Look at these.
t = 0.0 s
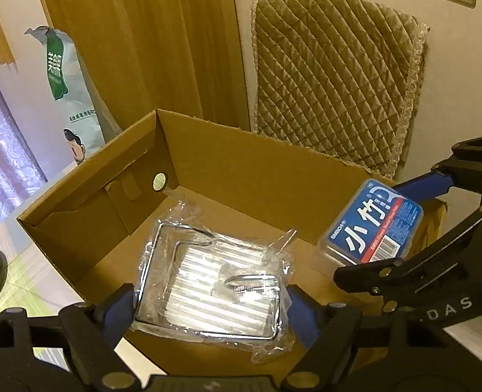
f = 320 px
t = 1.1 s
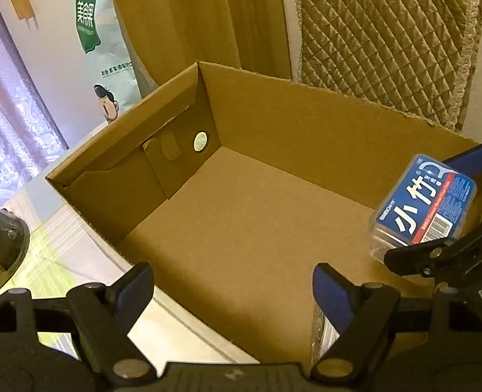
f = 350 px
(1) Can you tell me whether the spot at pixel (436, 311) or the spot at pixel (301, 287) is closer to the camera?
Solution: For the spot at pixel (436, 311) versus the spot at pixel (301, 287), closer to the camera is the spot at pixel (436, 311).
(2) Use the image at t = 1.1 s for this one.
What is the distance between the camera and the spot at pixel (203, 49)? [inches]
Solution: The spot at pixel (203, 49) has a depth from the camera of 26.7 inches.
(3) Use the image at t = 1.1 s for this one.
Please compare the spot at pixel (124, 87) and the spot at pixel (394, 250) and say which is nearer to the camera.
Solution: Of the spot at pixel (124, 87) and the spot at pixel (394, 250), the camera is closer to the spot at pixel (394, 250).
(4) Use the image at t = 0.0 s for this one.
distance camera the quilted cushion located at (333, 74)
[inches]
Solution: The estimated depth of the quilted cushion located at (333, 74) from the camera is 25.7 inches.
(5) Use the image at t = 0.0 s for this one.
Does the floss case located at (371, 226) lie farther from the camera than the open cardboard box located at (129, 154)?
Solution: No
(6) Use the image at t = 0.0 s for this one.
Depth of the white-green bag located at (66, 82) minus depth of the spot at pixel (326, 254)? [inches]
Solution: From the viewpoint, the white-green bag located at (66, 82) is farther than the spot at pixel (326, 254) by approximately 5.5 inches.
